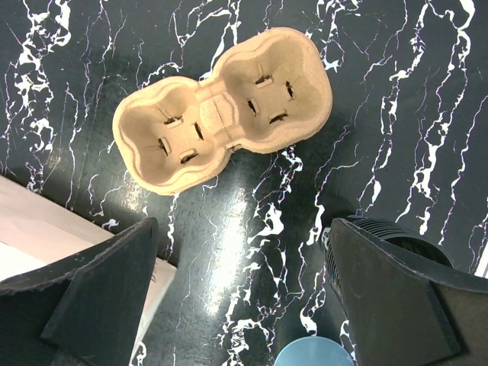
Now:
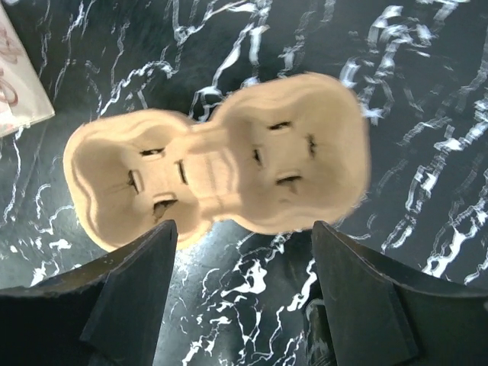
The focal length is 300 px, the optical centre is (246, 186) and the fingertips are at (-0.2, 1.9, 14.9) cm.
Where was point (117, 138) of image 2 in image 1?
[148, 103]
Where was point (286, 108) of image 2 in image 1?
[263, 56]
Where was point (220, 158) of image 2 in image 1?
[223, 99]
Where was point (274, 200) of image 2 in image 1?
[269, 129]
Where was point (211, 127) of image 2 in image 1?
[213, 80]
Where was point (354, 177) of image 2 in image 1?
[321, 91]
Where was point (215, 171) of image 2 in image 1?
[221, 109]
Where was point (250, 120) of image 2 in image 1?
[241, 77]
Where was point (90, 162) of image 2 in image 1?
[130, 129]
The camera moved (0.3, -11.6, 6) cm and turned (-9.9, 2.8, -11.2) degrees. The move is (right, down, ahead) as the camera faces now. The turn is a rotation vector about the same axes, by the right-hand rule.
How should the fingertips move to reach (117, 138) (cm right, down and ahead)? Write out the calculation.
Match in image 1: (148, 103)
Lens distortion: small
Without the rotation = (148, 103) rotated by (9.9, -2.8, 11.2) degrees = (149, 21)
Parallax in y = 21 - 138 = -117 px
Pixels from centre = 21 - 186 = -165 px
Depth = (focal length * move down - pixels from centre * move ahead) / parallax = (300 * (-11.6) - (-165) * 6) / (-117) = (-3480 - (-990)) / (-117) = -2490 / (-117) = 21.3 cm
Right of the camera = (x - centre x) * depth / focal length = (117 - 246) * 21.3 / 300 = -9.2 cm
Down from the camera = (y - centre y) * depth / focal length = (138 - 186) * 21.3 / 300 = -3.4 cm
Offset = (right, down, depth) - fingertips = (-9.2, -3.4, 21.3) - (-0.2, 1.9, 14.9) = (-9.0, -5.3, 6.4) cm
Would the fingertips close on that exact spot? no
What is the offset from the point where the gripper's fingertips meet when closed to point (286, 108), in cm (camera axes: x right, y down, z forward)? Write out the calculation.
Match in image 1: (263, 56)
Lens distortion: small
Without the rotation = (263, 56) rotated by (9.9, -2.8, 11.2) degrees = (282, -5)
Parallax in y = -5 - 108 = -113 px
Pixels from centre = -5 - 186 = -191 px
Depth = (focal length * move down - pixels from centre * move ahead) / parallax = (300 * (-11.6) - (-191) * 6) / (-113) = (-3480 - (-1146)) / (-113) = -2334 / (-113) = 20.7 cm
Right of the camera = (x - centre x) * depth / focal length = (286 - 246) * 20.7 / 300 = 2.8 cm
Down from the camera = (y - centre y) * depth / focal length = (108 - 186) * 20.7 / 300 = -5.4 cm
Offset = (right, down, depth) - fingertips = (2.8, -5.4, 20.7) - (-0.2, 1.9, 14.9) = (3.0, -7.3, 5.8) cm
Would the fingertips close on that exact spot? no
